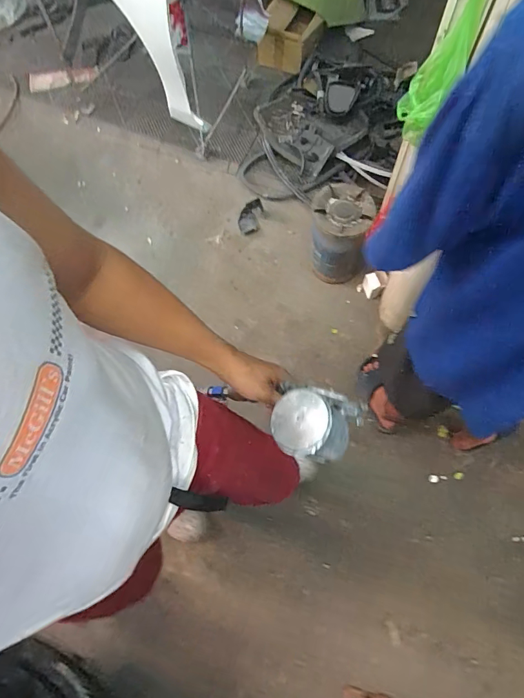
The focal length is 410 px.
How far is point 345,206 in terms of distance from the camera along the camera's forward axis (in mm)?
1334

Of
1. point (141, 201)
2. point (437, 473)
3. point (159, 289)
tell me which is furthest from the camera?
point (141, 201)

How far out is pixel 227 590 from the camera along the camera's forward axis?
1312 millimetres

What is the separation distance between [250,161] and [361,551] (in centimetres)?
160.7

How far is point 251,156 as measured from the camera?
1796 mm

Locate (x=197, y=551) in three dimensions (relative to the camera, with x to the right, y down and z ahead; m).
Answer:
(-0.181, 0.623, 1.356)

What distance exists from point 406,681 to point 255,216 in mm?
1675

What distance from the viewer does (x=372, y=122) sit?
1701mm

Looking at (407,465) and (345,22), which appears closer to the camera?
(407,465)

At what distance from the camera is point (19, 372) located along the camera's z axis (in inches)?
10.28

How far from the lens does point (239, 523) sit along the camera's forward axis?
1.365 metres

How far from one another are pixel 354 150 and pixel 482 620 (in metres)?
1.818

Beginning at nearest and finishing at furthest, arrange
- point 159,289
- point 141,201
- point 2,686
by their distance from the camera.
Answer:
point 159,289
point 2,686
point 141,201

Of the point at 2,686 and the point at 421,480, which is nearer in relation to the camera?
the point at 2,686

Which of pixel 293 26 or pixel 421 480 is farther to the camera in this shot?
pixel 293 26

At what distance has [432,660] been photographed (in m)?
1.204

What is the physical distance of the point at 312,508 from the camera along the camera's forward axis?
138.6cm

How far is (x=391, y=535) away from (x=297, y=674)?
0.465 metres

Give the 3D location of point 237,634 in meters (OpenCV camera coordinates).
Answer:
(-0.052, 0.830, 1.273)

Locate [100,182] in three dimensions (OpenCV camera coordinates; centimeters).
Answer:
(-69.0, -75.6, 187.4)

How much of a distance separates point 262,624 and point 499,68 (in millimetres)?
1433

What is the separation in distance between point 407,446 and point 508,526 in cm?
40.6

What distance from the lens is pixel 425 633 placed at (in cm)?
123.0
